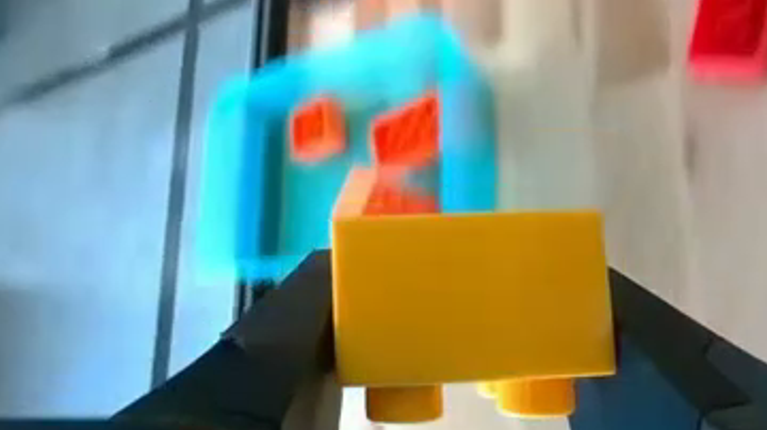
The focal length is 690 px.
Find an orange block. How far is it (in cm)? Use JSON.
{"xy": [320, 118], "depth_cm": 46.2}
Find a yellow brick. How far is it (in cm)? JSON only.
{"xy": [471, 292], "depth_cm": 7.5}
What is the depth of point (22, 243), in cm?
269.1
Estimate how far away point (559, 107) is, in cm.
37.7
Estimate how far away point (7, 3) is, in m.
3.406
